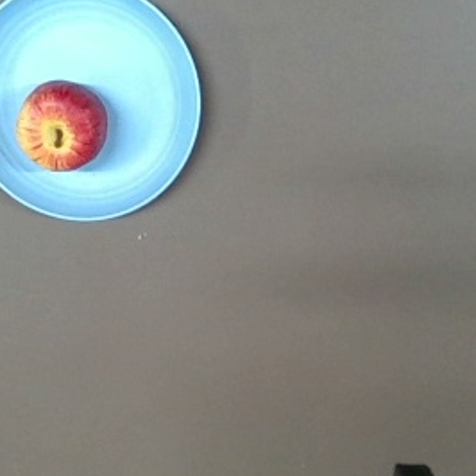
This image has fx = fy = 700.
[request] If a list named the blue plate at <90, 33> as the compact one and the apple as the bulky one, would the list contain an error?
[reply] yes
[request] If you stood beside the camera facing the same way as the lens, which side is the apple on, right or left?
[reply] left
